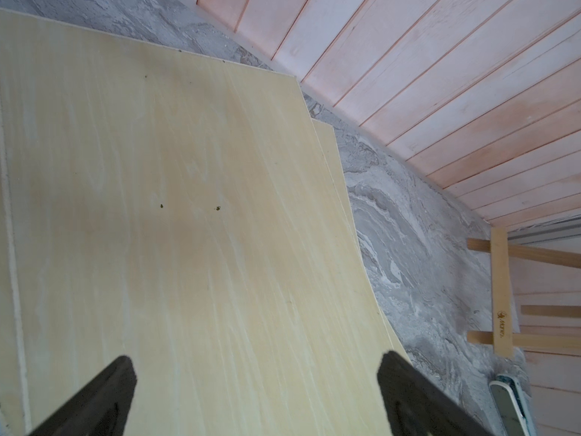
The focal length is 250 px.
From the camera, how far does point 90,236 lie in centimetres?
15.9

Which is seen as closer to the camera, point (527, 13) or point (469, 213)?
point (527, 13)

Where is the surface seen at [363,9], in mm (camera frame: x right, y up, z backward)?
(94, 260, -354)

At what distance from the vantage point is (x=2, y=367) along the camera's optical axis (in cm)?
12.4

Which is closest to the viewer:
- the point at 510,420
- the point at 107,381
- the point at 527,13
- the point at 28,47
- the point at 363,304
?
the point at 107,381

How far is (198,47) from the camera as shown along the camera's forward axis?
321 millimetres

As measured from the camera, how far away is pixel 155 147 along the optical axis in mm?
205

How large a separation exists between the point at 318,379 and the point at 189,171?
8.31 inches

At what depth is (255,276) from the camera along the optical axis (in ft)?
0.735

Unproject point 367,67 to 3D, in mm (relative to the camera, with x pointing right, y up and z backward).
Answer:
(118, 223, -419)

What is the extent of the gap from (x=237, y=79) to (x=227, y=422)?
318mm

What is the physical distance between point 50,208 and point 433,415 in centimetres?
22.3

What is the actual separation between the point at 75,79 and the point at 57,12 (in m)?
0.115

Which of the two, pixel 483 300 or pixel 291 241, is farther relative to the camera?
pixel 483 300

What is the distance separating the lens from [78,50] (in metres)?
0.201

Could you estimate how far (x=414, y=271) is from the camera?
1.471 ft

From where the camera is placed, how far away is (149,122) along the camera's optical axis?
0.210m

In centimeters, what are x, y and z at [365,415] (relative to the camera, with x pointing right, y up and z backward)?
(7.0, -17.7, -24.9)

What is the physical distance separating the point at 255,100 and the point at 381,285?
301 millimetres

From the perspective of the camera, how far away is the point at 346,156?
1.416ft

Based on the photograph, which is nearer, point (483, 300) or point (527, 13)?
point (527, 13)

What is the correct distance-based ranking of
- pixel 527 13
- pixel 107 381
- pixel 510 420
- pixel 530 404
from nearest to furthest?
pixel 107 381 < pixel 527 13 < pixel 510 420 < pixel 530 404

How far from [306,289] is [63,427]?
0.211m
